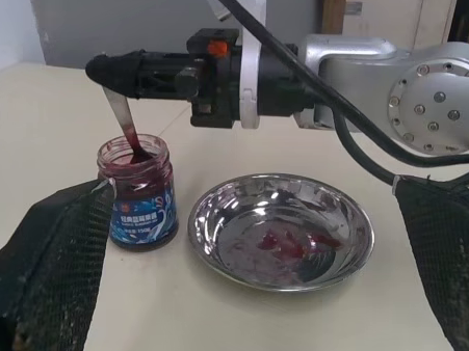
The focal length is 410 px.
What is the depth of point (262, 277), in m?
0.289
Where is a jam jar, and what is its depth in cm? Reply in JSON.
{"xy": [138, 192], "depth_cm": 29.5}
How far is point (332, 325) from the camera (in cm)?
26.3
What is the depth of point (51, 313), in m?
0.065
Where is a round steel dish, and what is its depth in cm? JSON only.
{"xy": [202, 220], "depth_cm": 33.1}
